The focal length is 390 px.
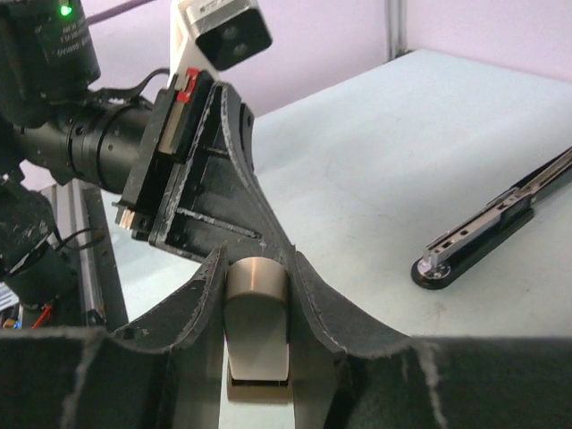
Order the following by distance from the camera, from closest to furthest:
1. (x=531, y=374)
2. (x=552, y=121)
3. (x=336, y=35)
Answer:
(x=531, y=374) → (x=552, y=121) → (x=336, y=35)

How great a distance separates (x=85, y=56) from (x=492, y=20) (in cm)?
68.5

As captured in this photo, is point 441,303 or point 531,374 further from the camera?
point 441,303

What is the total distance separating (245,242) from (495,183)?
0.372 m

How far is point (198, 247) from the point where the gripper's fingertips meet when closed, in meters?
0.069

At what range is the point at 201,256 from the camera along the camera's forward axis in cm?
20.2

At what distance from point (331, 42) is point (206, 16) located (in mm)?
653

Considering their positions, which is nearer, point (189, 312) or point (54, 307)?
point (189, 312)

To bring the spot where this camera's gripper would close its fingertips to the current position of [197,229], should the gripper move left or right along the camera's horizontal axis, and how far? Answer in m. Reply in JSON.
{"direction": "left", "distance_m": 0.038}

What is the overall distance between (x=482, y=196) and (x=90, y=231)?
52.0cm

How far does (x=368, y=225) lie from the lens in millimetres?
450

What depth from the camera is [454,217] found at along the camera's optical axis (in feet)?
1.418

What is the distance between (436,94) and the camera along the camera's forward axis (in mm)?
657

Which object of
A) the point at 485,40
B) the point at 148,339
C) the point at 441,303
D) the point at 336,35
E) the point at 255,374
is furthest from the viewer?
the point at 336,35

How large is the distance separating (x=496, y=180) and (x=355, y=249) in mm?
192

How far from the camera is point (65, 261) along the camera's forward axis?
0.481 metres

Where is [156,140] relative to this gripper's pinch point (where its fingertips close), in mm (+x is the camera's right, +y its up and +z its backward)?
(-57, 56, -51)

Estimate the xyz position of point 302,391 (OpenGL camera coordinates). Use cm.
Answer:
(0.4, -4.2, -9.2)

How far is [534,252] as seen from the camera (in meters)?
0.378

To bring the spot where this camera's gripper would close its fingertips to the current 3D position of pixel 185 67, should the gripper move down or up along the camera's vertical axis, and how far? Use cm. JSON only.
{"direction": "up", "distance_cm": 10.4}

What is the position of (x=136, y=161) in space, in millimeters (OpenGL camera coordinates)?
(-80, 28, -201)

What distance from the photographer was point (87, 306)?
1.417 ft

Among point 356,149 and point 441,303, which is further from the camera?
point 356,149

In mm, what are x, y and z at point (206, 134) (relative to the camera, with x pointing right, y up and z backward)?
(-45, 44, -212)

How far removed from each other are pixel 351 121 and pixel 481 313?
396 millimetres

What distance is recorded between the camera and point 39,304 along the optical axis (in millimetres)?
424

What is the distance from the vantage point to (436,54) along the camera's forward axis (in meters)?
0.782
